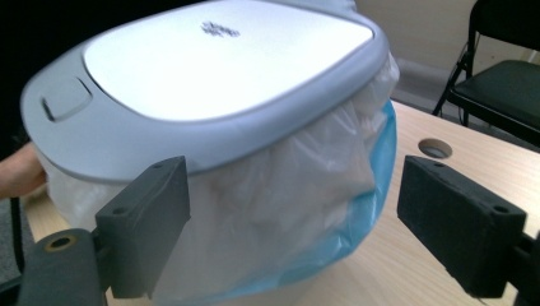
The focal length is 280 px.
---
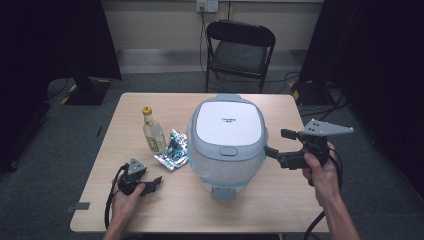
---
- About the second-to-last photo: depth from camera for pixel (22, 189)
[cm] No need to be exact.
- 39 centimeters
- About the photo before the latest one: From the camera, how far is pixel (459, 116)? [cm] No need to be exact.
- 138 centimeters
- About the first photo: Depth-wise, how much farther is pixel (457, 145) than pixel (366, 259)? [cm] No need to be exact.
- 12 centimeters
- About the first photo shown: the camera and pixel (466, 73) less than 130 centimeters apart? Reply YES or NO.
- YES
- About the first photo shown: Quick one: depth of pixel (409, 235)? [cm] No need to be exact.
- 34 centimeters
